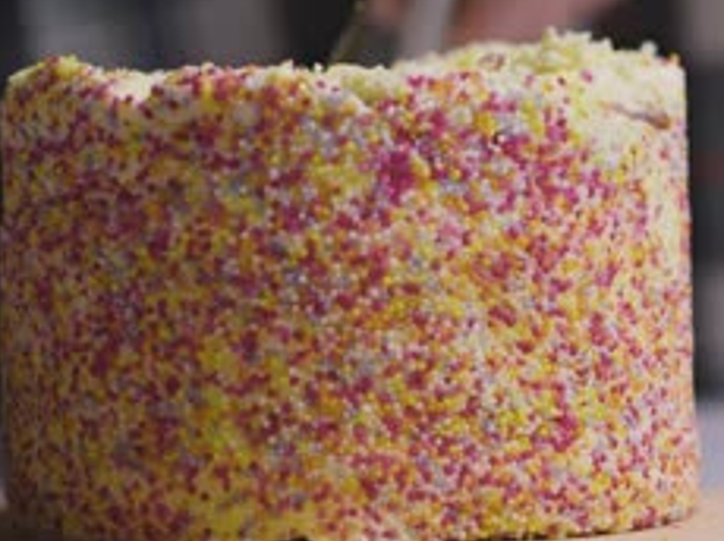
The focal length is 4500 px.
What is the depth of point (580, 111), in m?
1.06
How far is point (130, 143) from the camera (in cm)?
104.6
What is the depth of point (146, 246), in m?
1.05
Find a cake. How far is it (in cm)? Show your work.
Position in the image: (347, 303)
Opposite edges: (1, 316), (687, 284)
Size in pixels = sqrt((687 - 1)^2 + (316 - 284)^2) = 687 px
Real size ≈ 16.0 cm
Depth = focal length * real size / size in pixels = 4500 * 16.0 / 687 = 104.8 cm
